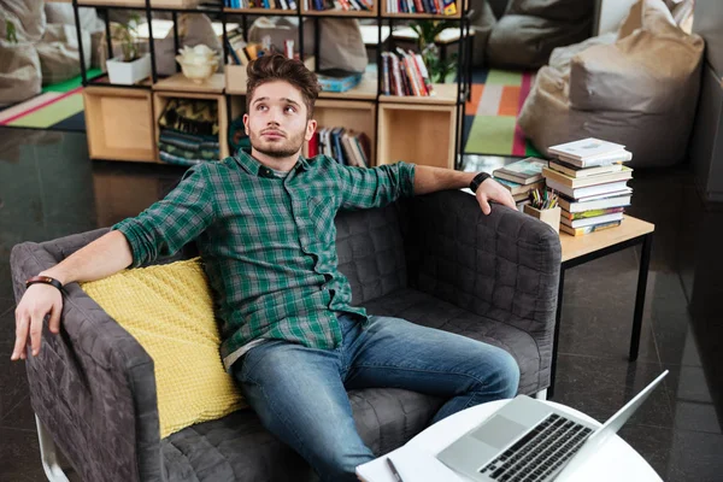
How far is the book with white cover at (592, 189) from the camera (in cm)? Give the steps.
Edge pixels: (546, 185), (629, 187)
Physical size: about 26.8 cm
Apparent size = sqrt((629 - 546)^2 + (187 - 185)^2) = 83 px
Focal length: about 880 px
Distance = focal length * physical size / apparent size = 880 * 26.8 / 83 = 284.1 cm
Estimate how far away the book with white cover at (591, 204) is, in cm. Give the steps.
Edge pixels: (560, 205), (629, 201)
Physical size: about 22.6 cm
Apparent size = sqrt((629 - 560)^2 + (205 - 201)^2) = 69 px
Distance = focal length * physical size / apparent size = 880 * 22.6 / 69 = 288.2 cm
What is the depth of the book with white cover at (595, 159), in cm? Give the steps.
Edge pixels: (560, 161), (632, 156)
Physical size: about 23.2 cm
Apparent size = sqrt((632 - 560)^2 + (161 - 156)^2) = 72 px
Distance = focal length * physical size / apparent size = 880 * 23.2 / 72 = 283.6 cm
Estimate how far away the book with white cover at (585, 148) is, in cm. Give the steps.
Edge pixels: (546, 151), (624, 146)
Physical size: about 25.4 cm
Apparent size = sqrt((624 - 546)^2 + (151 - 146)^2) = 78 px
Distance = focal length * physical size / apparent size = 880 * 25.4 / 78 = 286.6 cm
